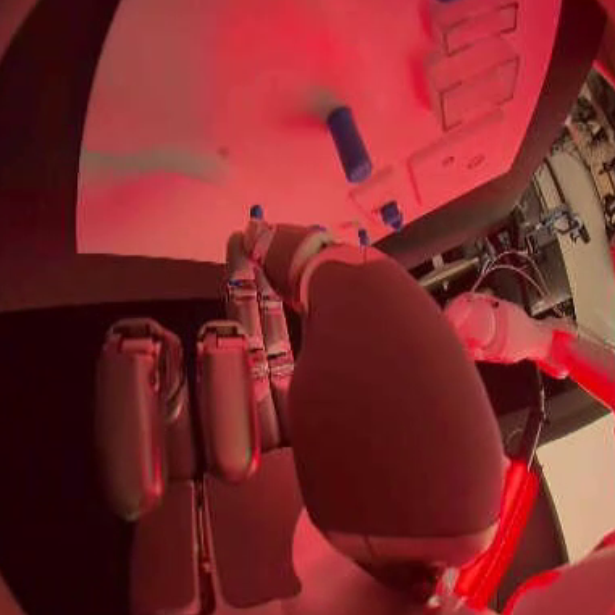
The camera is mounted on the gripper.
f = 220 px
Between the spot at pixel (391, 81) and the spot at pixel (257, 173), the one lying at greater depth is the spot at pixel (257, 173).
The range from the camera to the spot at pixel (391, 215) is 0.244 m.
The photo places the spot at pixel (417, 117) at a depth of 0.135 m.
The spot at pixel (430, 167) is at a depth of 0.192 m.
